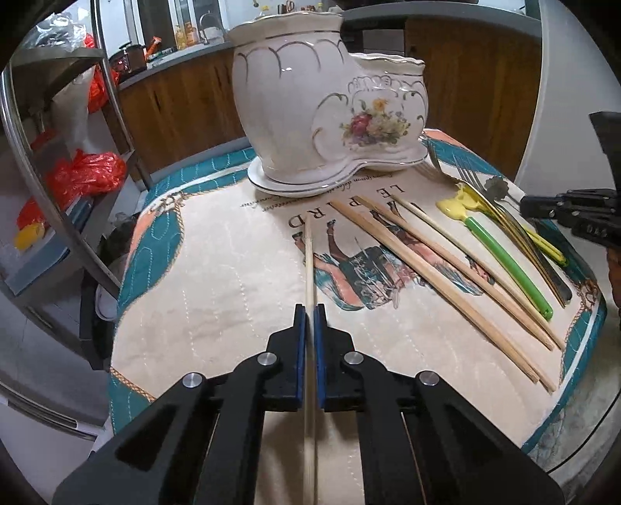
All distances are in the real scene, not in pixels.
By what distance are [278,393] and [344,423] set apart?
5.2 centimetres

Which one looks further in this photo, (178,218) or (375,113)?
(178,218)

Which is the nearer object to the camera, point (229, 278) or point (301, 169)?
point (229, 278)

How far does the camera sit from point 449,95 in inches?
16.10

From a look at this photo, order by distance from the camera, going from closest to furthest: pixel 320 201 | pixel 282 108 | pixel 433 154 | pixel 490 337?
pixel 490 337, pixel 282 108, pixel 320 201, pixel 433 154

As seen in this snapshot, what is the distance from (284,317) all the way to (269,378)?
0.062m

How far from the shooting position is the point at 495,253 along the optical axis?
0.466ft

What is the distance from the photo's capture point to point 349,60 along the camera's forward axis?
0.411 ft

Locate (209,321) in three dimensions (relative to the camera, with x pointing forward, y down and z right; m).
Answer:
(0.132, 0.041, -0.060)

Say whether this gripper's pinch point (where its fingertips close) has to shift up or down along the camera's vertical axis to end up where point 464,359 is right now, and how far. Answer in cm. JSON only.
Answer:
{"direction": "down", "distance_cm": 2.2}

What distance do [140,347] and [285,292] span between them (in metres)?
0.106

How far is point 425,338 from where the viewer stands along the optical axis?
11.3 centimetres

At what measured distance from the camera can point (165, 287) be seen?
0.498 ft

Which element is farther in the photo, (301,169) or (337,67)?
(301,169)

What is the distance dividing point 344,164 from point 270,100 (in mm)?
83

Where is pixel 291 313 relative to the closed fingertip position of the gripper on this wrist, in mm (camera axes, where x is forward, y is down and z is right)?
(3, -2, -9)

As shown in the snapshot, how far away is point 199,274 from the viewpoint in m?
0.158

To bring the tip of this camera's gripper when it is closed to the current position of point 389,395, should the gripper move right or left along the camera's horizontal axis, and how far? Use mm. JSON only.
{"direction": "right", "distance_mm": 24}

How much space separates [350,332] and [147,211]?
0.777 feet

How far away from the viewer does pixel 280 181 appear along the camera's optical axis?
18.6cm

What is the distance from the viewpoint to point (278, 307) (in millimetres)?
137

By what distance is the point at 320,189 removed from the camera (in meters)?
0.180

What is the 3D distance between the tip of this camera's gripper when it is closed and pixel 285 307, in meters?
0.015

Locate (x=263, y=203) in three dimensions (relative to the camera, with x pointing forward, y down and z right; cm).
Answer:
(20.4, -4.5, -3.9)

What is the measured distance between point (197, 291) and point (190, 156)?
1.577m

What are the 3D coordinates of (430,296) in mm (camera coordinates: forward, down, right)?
(129, 25, 74)

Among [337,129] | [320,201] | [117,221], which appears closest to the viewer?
[337,129]
